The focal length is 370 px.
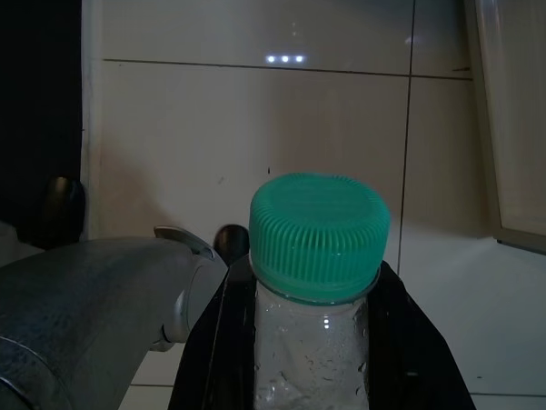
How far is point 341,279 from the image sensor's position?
0.068 meters

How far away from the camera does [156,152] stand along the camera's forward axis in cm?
66.3

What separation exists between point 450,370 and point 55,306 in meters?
0.152

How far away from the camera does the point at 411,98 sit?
2.140 ft

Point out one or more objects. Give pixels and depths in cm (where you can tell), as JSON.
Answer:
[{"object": "clear bottle", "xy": [313, 348]}, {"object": "green cap", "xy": [320, 233], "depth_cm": 6.6}]

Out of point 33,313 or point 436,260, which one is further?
point 436,260

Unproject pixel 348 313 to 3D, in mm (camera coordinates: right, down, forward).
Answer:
(16, 22, 76)

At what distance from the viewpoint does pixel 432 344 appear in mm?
70

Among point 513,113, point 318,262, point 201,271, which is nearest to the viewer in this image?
point 318,262

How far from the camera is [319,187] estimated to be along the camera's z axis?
0.246 ft

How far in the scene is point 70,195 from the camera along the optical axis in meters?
0.642

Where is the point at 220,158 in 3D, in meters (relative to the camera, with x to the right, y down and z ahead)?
(-0.095, -0.084, 0.661)

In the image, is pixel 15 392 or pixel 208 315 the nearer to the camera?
pixel 208 315

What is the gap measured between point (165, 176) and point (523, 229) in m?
0.593

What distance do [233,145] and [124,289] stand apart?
0.485 metres

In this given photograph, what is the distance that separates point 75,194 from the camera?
64.9 centimetres

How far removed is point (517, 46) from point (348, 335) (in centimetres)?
62.7

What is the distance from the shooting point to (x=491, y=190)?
59.5cm
